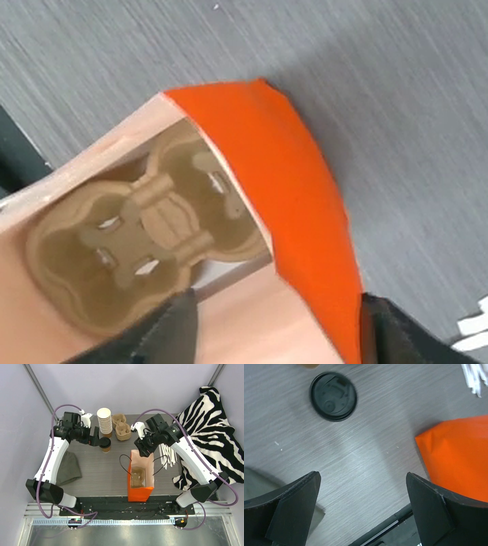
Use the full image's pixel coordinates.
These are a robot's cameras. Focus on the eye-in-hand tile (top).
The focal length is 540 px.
Question: What is the Euclidean distance from the gripper fingertips to the carrier at pixel (131, 242) in cm? Just the number.
Answer: 25.4

